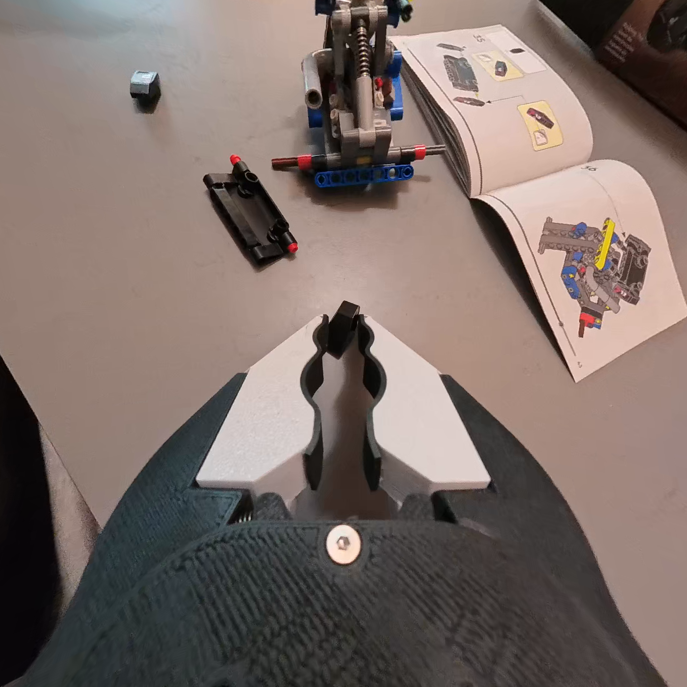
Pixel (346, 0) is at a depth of 13 cm.
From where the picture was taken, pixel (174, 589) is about 4 cm away.
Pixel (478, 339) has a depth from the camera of 17 cm.
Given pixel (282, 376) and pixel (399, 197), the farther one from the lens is pixel (399, 197).
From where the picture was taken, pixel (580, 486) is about 16 cm away.
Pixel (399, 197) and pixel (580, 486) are 20 cm apart.
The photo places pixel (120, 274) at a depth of 15 cm.
